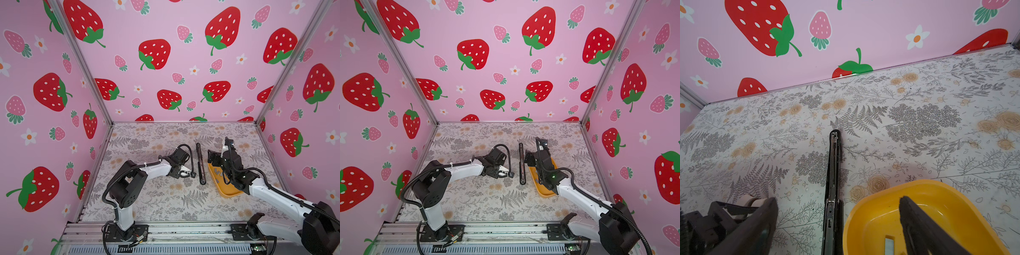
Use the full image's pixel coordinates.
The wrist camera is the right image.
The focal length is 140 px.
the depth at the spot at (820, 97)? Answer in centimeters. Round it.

46cm from the camera.

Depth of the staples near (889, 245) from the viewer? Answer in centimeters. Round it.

The depth is 22cm.

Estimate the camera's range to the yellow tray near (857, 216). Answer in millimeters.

Close to 208mm.

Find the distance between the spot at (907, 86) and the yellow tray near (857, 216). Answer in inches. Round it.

Roughly 13in in a straight line.

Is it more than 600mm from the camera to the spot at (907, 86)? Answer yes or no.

No

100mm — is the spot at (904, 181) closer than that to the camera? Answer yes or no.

No

